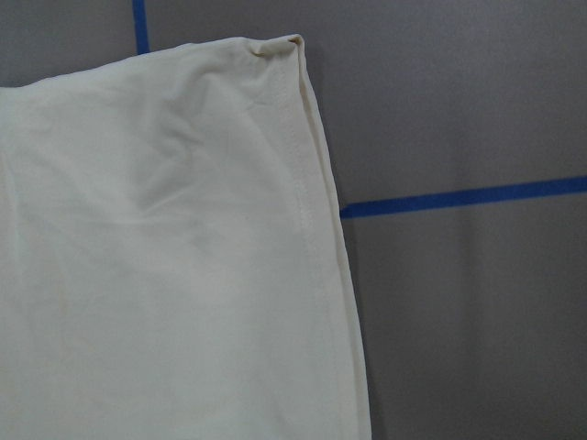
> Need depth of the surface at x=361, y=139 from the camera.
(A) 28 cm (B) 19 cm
A
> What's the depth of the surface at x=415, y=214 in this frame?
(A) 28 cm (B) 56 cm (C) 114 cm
A
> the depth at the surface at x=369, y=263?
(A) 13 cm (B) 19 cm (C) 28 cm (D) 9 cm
C
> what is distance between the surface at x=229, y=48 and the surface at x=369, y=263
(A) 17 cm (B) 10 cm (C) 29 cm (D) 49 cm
A
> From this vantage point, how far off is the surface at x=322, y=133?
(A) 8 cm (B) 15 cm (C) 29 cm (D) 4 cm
C
